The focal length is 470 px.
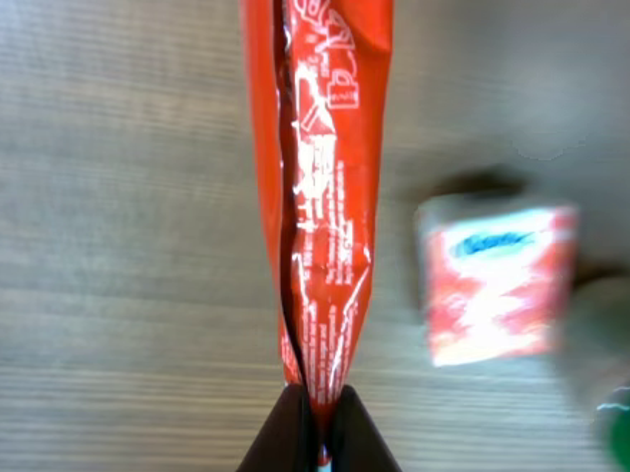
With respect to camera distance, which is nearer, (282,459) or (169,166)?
(282,459)

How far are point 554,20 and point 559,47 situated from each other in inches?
0.41

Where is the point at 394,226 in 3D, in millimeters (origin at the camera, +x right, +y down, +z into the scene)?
(36, -4, 209)

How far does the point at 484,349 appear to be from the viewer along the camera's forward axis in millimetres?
210

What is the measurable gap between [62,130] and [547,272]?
8.00 inches

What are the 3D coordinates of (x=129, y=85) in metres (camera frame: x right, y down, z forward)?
(-0.069, -0.056, 0.173)

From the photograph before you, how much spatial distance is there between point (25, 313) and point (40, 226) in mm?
49

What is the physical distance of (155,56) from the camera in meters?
0.169

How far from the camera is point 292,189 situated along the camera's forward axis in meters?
0.079

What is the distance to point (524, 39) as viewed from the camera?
0.175m

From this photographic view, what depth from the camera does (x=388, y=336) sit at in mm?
239

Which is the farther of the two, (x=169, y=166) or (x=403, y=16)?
(x=169, y=166)

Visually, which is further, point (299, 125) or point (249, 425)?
point (249, 425)

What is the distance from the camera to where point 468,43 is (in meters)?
0.174

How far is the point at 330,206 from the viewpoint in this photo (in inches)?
3.11

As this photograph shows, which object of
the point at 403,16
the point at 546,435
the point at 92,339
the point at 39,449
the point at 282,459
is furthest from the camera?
the point at 546,435

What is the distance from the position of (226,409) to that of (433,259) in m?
0.145

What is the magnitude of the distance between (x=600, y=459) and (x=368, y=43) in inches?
13.48

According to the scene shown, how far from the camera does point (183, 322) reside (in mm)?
225

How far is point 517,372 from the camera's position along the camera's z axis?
0.848 ft

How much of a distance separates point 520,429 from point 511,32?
0.231m

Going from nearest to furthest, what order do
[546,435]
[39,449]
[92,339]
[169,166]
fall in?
[169,166] → [92,339] → [39,449] → [546,435]

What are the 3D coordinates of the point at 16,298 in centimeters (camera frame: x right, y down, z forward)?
(-13.6, 2.8, 21.2)
